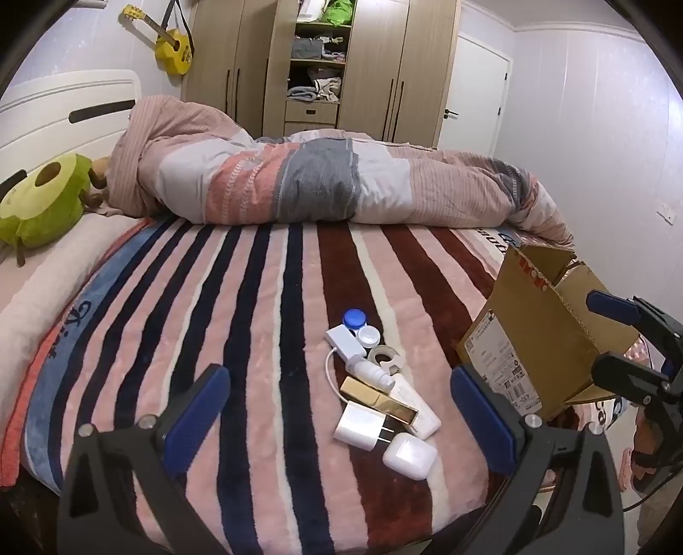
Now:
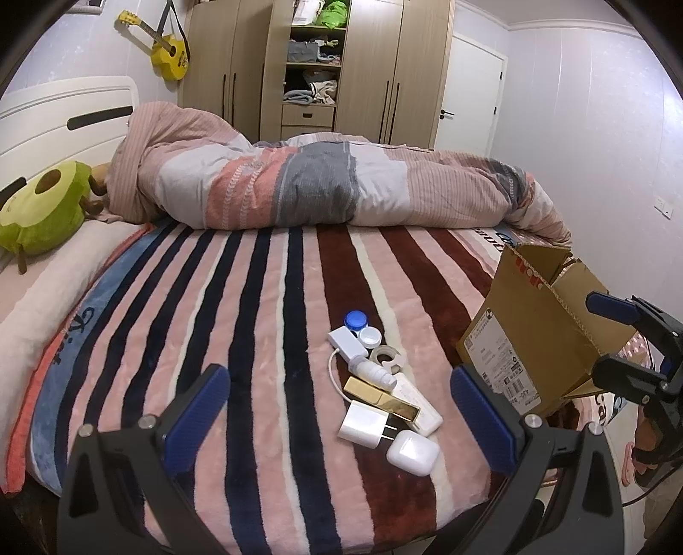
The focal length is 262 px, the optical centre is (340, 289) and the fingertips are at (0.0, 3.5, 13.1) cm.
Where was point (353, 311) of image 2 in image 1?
[352, 309]
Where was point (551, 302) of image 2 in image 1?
[555, 304]
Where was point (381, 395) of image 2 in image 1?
[378, 397]
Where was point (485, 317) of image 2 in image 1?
[487, 318]
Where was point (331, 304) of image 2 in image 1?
[330, 302]
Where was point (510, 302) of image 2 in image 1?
[512, 303]
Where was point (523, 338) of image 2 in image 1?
[525, 341]
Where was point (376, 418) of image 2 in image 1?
[372, 420]
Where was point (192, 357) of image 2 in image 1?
[187, 354]
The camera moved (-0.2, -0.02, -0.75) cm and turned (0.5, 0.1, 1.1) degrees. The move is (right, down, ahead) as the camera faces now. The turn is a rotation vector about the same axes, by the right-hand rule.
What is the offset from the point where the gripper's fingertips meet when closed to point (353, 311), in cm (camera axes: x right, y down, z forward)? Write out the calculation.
Match in image 1: (352, 309)
Lens distortion: small
Without the rotation = (352, 309) rotated by (-0.5, -0.1, -1.1) degrees = (352, 311)
Parallax in x = 352 - 353 = -1 px, too small to triangulate
Depth ~ 36.8 cm
Right of the camera = (x - centre x) * depth / focal length = (353 - 340) * 36.8 / 262 = 1.8 cm
Down from the camera = (y - centre y) * depth / focal length = (311 - 289) * 36.8 / 262 = 3.1 cm
From the fingertips = (right, down, depth) - fingertips = (1.8, 3.1, 36.8) - (0.0, 3.5, 13.1) = (1.8, -0.4, 23.7) cm
Would the fingertips close on that exact spot? no
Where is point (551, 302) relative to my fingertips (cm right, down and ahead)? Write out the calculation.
Match in image 1: (555, 304)
Lens distortion: too large to triangulate
Depth ~ 17.2 cm
Right of the camera ~ 18.3 cm
Down from the camera ~ 1.1 cm
From the fingertips = (right, down, depth) - fingertips = (18.3, 1.1, 17.2) - (0.0, 3.5, 13.1) = (18.3, -2.4, 4.1) cm
Would the fingertips close on that exact spot? no
